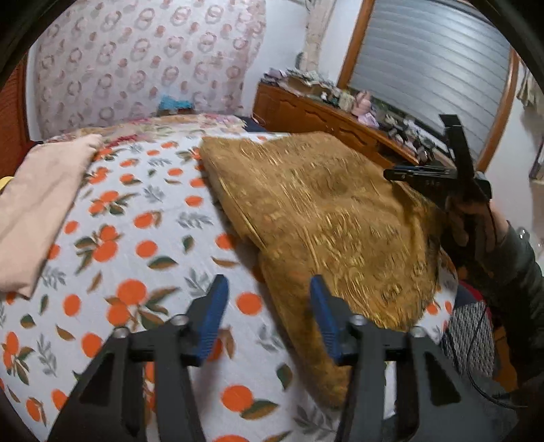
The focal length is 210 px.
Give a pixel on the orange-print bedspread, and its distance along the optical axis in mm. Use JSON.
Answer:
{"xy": [136, 238], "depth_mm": 171}

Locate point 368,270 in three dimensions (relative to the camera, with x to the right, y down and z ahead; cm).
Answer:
(9.1, 4.1, 17.6)

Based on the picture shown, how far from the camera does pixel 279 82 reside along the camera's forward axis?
1.730m

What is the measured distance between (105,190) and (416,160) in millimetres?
1370

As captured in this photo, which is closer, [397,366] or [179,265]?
[397,366]

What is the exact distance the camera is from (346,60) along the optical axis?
142.0 cm

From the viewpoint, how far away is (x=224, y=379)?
11.1 centimetres

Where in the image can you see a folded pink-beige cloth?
[37,204]

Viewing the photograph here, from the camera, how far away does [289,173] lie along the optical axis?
0.853 feet

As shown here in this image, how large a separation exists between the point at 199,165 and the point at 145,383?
0.274 meters

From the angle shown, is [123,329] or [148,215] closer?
[123,329]

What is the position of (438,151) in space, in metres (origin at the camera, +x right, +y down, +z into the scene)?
(1.235, -0.545, 1.084)

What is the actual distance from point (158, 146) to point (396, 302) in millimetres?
397

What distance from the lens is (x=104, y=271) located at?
0.137m

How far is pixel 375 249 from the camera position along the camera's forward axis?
187 mm

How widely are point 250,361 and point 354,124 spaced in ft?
4.889

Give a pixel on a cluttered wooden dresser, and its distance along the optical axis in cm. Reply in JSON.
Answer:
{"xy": [323, 112], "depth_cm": 142.0}

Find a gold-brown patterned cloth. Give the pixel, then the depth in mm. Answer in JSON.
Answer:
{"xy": [323, 211], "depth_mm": 198}

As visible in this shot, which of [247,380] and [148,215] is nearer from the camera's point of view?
[247,380]

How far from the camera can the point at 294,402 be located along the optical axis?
0.349ft

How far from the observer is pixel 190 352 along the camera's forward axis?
6.1cm
